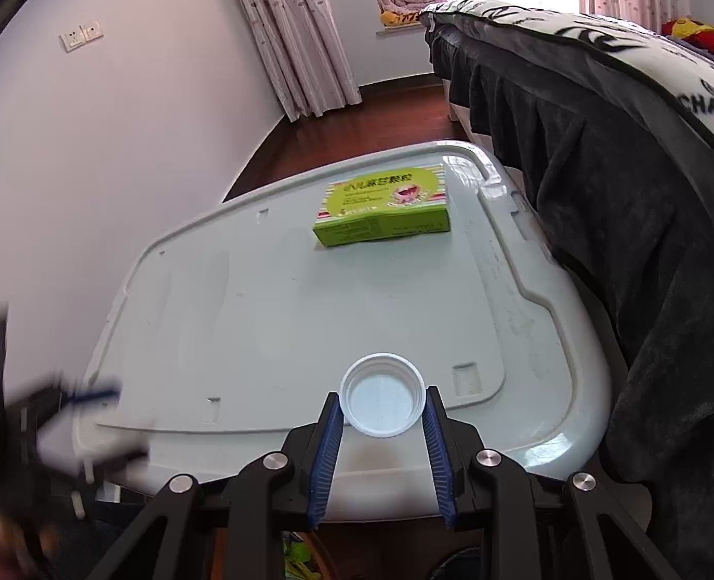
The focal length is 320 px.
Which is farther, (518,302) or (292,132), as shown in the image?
(292,132)

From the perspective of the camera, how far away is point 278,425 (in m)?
0.21

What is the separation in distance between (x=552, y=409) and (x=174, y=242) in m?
0.54

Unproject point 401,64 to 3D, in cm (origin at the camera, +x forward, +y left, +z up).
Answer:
(152.3, -22.2, 133.0)

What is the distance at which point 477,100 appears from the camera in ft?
1.40

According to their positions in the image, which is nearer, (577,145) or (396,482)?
(396,482)

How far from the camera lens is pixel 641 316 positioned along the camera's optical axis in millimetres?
145

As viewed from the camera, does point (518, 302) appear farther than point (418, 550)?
No

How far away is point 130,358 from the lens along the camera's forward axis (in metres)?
0.33

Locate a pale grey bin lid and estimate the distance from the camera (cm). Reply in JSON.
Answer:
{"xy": [256, 300], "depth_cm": 30.7}

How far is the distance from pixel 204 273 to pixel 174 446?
216 millimetres

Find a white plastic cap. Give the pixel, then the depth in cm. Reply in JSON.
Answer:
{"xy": [382, 403], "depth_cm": 11.5}

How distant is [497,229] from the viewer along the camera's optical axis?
0.870 ft

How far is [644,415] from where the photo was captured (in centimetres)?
11.6

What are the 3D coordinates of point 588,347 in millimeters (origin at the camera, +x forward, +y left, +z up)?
(171, -155, -36)

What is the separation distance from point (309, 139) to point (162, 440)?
5.121ft

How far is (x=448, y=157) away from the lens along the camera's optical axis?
0.37 meters

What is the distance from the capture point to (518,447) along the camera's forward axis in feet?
0.50

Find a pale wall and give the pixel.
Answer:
[95, 144]

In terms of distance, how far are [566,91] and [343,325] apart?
28.0 centimetres

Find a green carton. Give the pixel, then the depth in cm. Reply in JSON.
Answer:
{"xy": [383, 209], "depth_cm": 28.6}
